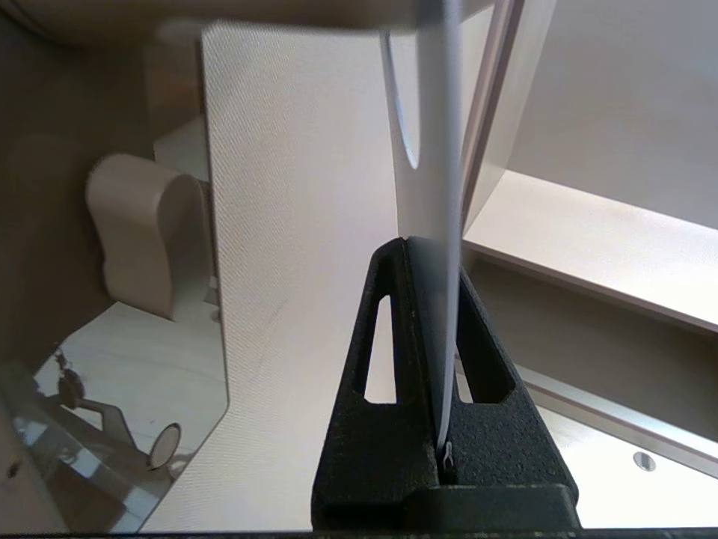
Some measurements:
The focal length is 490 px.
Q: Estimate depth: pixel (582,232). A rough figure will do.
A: Around 1191 mm.
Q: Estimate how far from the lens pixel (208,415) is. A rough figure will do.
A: That's 271 mm.
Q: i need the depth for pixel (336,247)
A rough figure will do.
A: Looks like 366 mm.
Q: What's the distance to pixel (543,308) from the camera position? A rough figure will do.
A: Pixel (543,308) sits about 1436 mm away.
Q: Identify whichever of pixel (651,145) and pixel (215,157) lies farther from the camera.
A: Pixel (651,145) sits farther back.
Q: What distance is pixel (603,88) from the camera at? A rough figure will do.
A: The camera is 1233 mm from pixel (603,88).
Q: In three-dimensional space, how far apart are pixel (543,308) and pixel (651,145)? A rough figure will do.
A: About 520 mm, straight-line.
